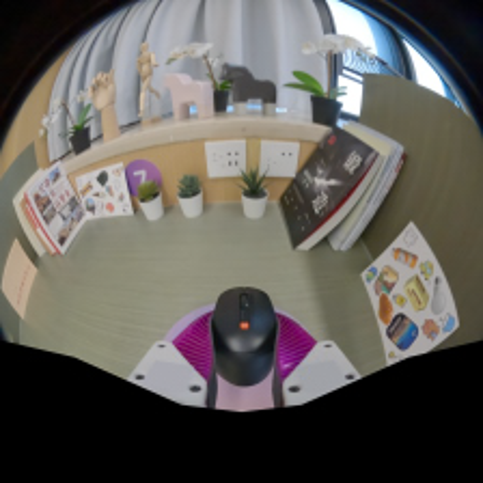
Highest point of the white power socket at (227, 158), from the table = 0.159 m
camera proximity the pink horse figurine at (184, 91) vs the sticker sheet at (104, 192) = the pink horse figurine
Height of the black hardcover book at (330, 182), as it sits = 0.212 m
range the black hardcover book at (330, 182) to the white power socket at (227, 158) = 0.228 m
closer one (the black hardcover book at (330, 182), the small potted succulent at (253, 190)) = the black hardcover book
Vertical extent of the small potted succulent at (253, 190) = 0.099 m
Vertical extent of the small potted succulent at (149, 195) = 0.093 m
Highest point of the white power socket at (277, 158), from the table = 0.159 m
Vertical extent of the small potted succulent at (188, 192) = 0.097 m
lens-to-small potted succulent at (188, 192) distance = 0.412 m
